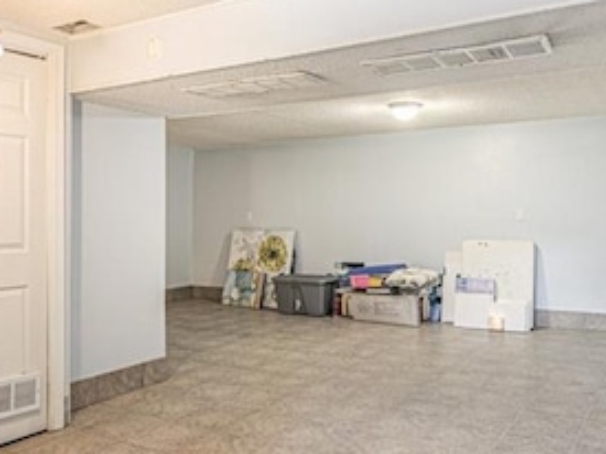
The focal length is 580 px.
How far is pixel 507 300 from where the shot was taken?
243 inches

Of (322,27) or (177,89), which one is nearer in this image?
(322,27)

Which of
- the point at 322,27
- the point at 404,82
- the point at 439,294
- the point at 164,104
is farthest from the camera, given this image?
the point at 439,294

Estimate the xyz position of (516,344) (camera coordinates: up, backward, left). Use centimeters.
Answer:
(-113, -539, -208)

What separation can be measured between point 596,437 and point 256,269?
5.61 m

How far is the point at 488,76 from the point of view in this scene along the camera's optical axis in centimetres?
312

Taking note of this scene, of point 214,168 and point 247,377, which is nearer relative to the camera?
point 247,377

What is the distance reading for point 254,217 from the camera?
28.0 ft

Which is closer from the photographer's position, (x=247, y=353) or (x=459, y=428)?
(x=459, y=428)

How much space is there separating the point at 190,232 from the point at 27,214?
5693 millimetres

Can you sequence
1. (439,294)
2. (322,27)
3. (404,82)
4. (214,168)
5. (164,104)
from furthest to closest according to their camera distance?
(214,168) > (439,294) > (164,104) > (404,82) > (322,27)

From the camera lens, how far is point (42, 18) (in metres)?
3.27

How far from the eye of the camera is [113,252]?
4.01 meters

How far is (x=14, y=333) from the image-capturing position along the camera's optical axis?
342 cm

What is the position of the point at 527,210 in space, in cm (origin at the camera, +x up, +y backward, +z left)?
(19, -632, -258)

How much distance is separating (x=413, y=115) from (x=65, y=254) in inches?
145

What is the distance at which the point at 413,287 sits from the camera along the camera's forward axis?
6587 millimetres

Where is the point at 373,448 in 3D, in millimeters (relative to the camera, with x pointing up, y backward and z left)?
(-1193, -3107, -397)

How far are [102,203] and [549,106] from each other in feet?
13.3

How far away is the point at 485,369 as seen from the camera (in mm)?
4595

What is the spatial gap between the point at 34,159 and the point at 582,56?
9.91 feet

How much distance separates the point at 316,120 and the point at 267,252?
2519 millimetres

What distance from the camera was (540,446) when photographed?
3042mm
